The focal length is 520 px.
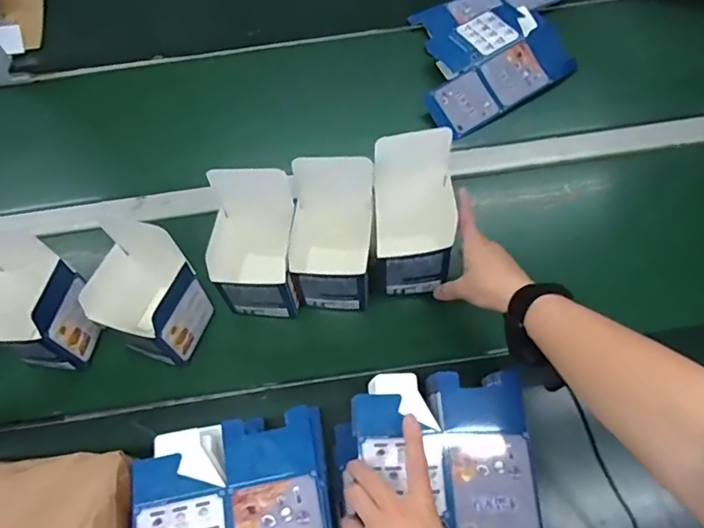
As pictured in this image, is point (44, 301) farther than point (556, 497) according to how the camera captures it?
No

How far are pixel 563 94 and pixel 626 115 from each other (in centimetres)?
13.6

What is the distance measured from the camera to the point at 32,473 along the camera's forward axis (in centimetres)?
44.9

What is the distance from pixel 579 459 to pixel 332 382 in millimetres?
282

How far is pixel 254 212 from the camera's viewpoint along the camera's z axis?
56.2 centimetres

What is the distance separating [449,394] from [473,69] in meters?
0.469

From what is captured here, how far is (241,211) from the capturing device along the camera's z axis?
564mm

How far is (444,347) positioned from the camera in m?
0.686

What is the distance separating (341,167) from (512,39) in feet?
1.288

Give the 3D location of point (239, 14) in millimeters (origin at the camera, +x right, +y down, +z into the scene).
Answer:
(-201, -444, 915)

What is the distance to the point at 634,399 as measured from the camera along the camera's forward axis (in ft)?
1.196

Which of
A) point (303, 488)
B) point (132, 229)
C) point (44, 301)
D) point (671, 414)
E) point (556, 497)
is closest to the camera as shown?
point (671, 414)

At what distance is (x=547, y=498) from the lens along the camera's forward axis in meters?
0.570

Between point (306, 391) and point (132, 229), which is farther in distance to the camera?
point (132, 229)

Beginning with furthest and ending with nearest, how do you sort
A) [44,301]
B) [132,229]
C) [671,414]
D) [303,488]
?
[132,229]
[44,301]
[303,488]
[671,414]

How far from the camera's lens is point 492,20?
2.489ft

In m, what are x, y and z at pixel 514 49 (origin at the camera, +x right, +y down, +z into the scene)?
(0.231, -0.304, 0.740)

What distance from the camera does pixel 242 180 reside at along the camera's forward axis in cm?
53.3

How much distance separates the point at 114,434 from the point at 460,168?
531 mm

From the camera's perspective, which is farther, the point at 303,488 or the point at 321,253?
the point at 321,253

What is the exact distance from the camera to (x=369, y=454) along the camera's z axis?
48.2 centimetres

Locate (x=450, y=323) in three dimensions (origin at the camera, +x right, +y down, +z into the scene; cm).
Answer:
(12.8, 7.8, 67.8)

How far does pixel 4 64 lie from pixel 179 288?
53.5cm
